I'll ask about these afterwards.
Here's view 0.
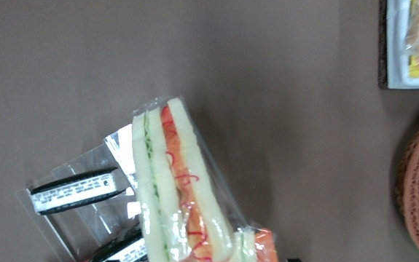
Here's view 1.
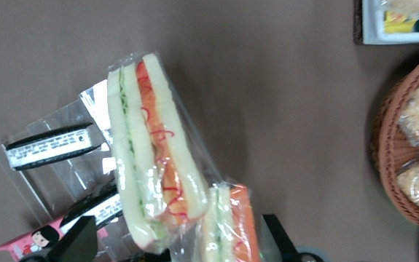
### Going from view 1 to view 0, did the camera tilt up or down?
up

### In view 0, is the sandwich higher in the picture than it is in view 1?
no

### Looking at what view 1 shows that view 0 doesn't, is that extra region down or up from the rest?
down

